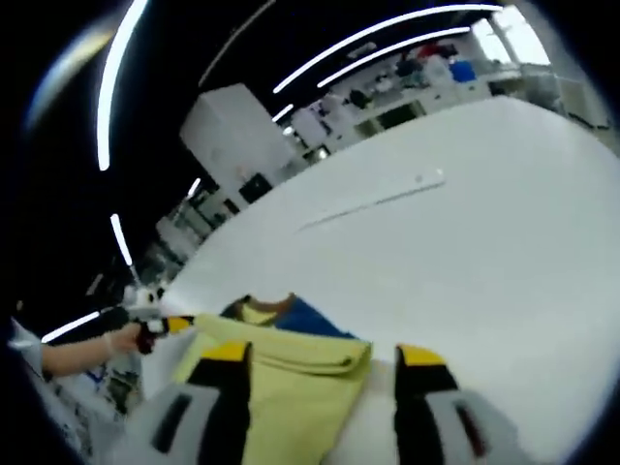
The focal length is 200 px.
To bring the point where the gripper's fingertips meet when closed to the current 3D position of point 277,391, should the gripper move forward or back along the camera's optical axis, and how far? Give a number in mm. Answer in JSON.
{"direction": "forward", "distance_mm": 22}

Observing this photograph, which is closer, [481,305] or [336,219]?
[481,305]

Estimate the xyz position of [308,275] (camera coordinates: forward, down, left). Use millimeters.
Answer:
(295, 38, 16)

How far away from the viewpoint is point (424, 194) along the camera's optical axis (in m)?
0.27

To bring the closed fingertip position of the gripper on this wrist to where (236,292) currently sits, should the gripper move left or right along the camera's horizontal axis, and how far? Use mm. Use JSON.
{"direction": "left", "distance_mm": 188}

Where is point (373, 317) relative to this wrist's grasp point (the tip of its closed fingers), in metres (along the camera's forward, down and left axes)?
(0.051, 0.008, -0.039)

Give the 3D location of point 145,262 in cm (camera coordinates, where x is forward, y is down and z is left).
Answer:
(399.1, 32.8, 467.7)

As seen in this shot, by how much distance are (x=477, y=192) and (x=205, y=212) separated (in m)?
5.95

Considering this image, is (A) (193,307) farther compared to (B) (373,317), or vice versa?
(A) (193,307)

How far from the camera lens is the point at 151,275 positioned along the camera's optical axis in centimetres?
405.9

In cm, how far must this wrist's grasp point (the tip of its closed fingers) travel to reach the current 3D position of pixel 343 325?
6.9

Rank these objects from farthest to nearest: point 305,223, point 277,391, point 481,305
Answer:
point 305,223
point 277,391
point 481,305

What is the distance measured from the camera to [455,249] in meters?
0.17

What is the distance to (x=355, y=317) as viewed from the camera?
192mm

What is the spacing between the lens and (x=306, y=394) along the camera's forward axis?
137 millimetres

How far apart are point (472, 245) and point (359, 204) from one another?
22.8cm

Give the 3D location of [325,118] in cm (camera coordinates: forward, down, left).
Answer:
(201.7, -153.0, -6.4)

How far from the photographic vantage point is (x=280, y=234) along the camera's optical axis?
50.1 centimetres

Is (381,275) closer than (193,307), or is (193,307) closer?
(381,275)

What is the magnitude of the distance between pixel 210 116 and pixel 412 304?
324.8 centimetres

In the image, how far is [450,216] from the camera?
0.21 meters

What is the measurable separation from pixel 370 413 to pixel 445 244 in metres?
0.17

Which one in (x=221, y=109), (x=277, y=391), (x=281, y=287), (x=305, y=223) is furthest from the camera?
(x=221, y=109)

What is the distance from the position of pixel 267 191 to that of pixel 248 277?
2432 millimetres

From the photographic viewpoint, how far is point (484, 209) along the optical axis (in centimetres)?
17.6

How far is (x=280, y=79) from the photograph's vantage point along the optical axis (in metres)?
3.54

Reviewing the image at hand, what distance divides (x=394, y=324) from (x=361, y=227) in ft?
0.58
